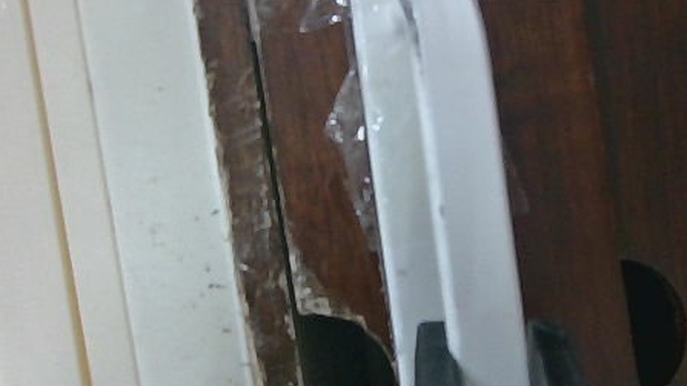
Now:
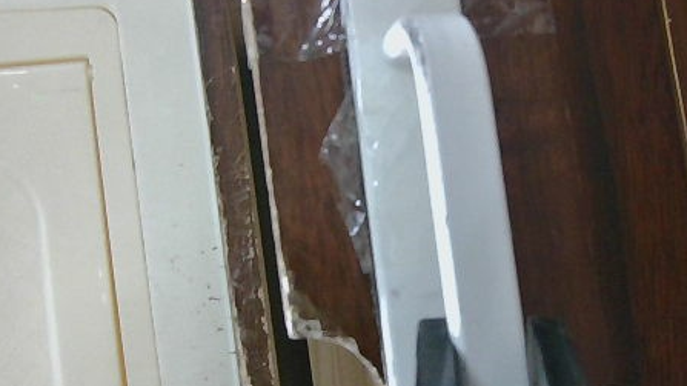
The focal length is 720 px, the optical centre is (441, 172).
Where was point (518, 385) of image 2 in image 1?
moved
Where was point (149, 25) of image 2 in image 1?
out of view
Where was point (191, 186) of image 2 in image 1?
[176, 121]
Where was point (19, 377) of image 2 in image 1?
out of view
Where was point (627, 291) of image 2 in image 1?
out of view
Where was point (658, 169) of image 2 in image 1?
out of view
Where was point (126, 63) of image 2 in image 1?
out of view
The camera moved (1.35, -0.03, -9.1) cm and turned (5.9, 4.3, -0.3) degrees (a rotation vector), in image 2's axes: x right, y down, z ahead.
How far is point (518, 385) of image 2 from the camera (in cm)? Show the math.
Same point in image 1: it moved, so can't triangulate
Depth by eye ≈ 13.3 cm
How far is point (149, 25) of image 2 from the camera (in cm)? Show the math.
Same point in image 1: out of view, so can't triangulate
Depth by eye ≈ 26.3 cm
